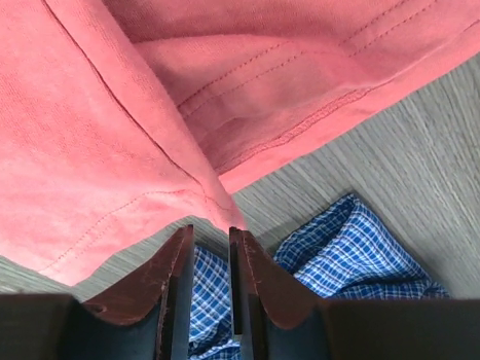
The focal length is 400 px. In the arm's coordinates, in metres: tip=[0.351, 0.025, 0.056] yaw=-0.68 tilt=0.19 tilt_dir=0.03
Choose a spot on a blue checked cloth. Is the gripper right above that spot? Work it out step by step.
Blue checked cloth: at (343, 255)
Going straight down, the gripper lands at: (207, 205)
Error right in the image ~ 0.072 m
Error up in the image ~ -0.056 m
Image right, in the arm's axes = (cos(yaw), sin(yaw)) = (cos(-0.68), sin(-0.68)) = (0.778, -0.629)
Image up, in the arm's axes = (-sin(yaw), cos(yaw)) = (0.629, 0.778)
Move = error right * image right + error up * image up = 0.072 * (0.778, -0.629) + (-0.056) * (0.629, 0.778) = (0.021, -0.089) m
Goal = tip + move = (0.351, 0.025) + (0.021, -0.089) = (0.372, -0.064) m
Distance to move = sqrt(0.021**2 + (-0.089)**2) = 0.091 m
Lined up (within 0.02 m)? 0.091 >= 0.02, so no
